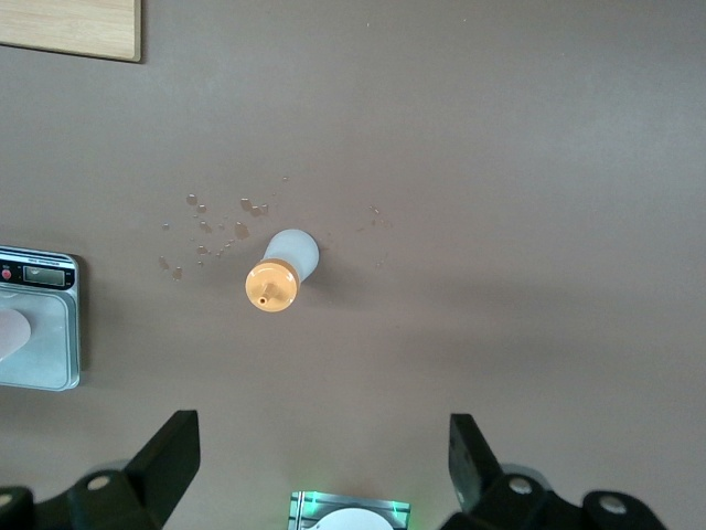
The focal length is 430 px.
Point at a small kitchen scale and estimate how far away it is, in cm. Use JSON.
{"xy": [38, 278], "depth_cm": 57.8}
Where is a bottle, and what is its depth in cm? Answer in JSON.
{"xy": [290, 260], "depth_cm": 47.3}
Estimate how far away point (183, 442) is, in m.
0.14
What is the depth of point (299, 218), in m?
0.58
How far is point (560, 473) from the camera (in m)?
0.68
